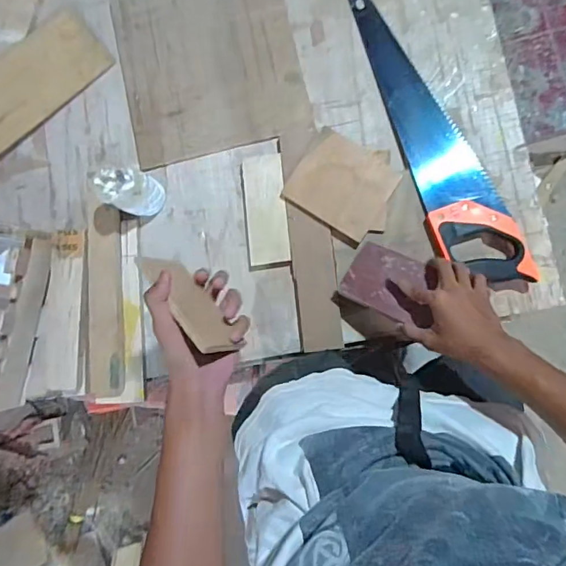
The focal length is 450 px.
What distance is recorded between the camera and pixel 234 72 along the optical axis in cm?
72.2

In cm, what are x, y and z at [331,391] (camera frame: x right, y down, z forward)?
(5.7, 12.2, 53.5)

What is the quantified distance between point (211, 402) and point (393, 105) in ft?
1.686

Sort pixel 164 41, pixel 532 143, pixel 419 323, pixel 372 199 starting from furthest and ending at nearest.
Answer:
pixel 532 143
pixel 164 41
pixel 372 199
pixel 419 323

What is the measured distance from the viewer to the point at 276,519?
0.437m

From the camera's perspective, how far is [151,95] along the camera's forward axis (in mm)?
743

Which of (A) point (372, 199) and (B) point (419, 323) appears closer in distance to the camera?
(B) point (419, 323)

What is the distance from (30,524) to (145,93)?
1321 millimetres

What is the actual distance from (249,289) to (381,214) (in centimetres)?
23.9

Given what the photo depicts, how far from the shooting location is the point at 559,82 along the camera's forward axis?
115.4 centimetres

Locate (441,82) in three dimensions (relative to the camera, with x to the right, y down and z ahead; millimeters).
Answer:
(252, -317, 670)

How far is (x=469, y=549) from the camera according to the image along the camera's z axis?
0.932ft

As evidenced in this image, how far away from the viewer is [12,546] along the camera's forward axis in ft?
4.547

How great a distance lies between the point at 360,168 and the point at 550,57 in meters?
0.905

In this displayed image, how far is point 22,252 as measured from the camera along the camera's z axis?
27.34 inches

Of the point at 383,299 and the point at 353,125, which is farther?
the point at 353,125

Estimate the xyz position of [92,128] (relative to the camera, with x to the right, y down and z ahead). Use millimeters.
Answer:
(-321, -264, 758)

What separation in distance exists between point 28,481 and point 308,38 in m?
1.514

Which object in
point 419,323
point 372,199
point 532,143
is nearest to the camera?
point 419,323

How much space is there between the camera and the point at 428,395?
53.7cm

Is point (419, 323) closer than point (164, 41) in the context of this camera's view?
Yes

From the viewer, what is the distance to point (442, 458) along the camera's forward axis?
43.1cm

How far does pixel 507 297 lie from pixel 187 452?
1.630ft
